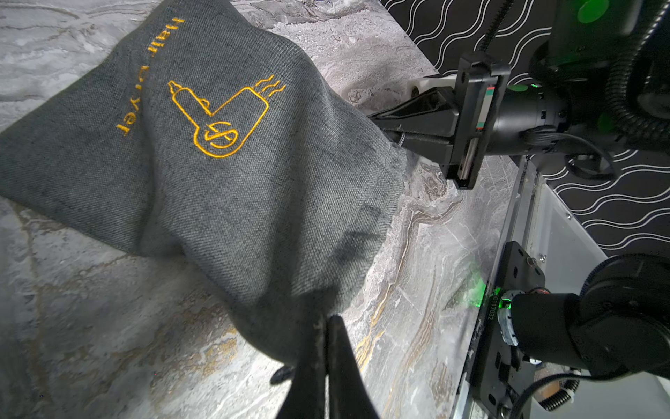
<question>Distance of the point at column 308, row 26 relative to the point at column 577, row 83 (cm)? Roughly is fine.</question>
<answer>28</answer>
<question>Compare the point at column 170, row 365 with the point at column 577, row 83: which one is closer to the camera?</question>
<answer>point at column 170, row 365</answer>
<question>which is deeper the point at column 95, row 32 or the point at column 308, row 26</question>
<answer>point at column 308, row 26</answer>
<question>Tell me the distance from the viewpoint to the point at column 148, row 334. In cm, please. Roughly is fine.</question>
<answer>15</answer>
